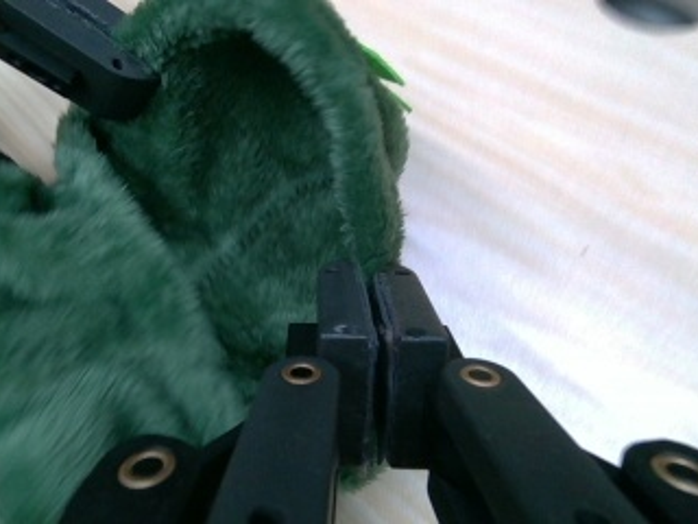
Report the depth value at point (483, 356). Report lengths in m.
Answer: Approximately 0.146 meters.
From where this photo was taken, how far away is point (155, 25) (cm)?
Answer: Approximately 12.0 centimeters.
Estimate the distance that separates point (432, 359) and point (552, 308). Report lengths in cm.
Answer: Approximately 9.2 centimeters.
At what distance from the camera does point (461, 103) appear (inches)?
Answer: Approximately 7.4 inches.
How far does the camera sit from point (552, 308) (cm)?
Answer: Approximately 15.1 centimeters.
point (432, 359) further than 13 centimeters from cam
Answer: No.
